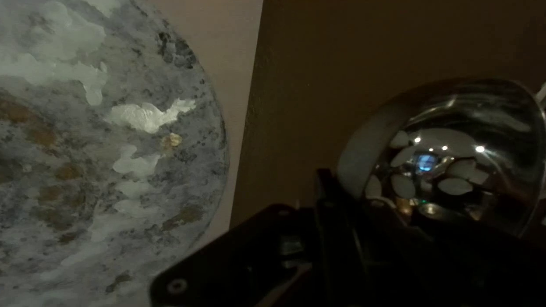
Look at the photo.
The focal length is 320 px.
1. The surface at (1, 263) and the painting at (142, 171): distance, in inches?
8.3
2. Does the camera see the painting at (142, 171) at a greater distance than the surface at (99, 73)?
Yes.
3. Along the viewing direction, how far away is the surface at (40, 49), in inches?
13.1
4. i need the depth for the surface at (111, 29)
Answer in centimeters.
34.5
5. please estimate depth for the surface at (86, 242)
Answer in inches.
17.5
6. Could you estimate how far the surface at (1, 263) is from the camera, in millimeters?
410
